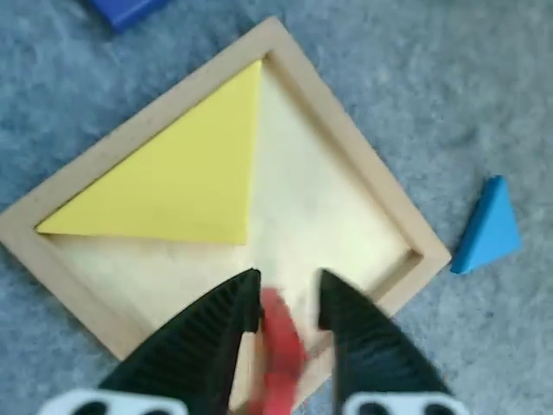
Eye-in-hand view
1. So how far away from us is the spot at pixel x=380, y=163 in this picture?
15.9 centimetres
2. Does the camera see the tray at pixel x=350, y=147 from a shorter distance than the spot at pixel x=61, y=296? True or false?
false
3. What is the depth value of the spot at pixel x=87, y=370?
13.8 centimetres
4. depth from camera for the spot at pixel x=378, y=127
16.4 centimetres
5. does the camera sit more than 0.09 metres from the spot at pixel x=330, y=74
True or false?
true
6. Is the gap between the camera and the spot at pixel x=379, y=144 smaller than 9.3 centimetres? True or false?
false
